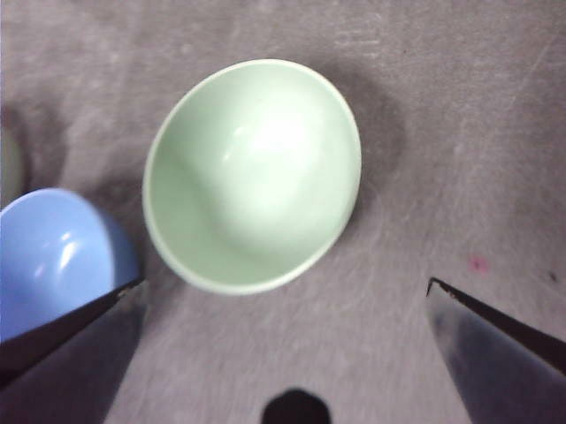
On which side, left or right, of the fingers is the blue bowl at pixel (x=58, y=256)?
Left.
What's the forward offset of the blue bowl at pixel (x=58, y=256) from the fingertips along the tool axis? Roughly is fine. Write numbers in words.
Eighteen centimetres.
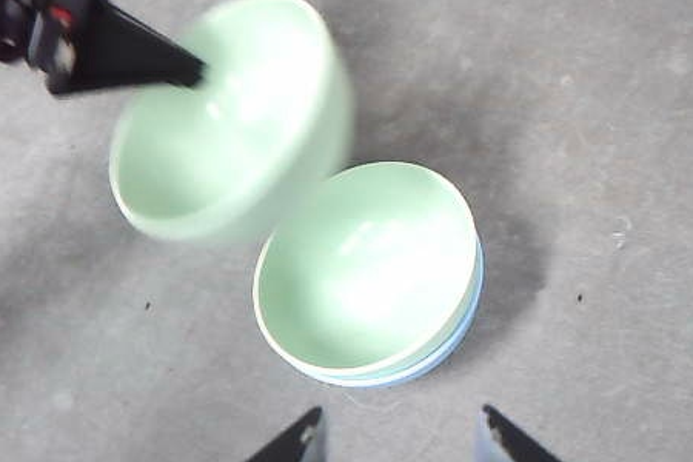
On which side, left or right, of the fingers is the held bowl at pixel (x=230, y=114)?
Left.
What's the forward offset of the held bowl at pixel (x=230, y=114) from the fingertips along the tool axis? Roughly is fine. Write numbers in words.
Thirty-six centimetres.
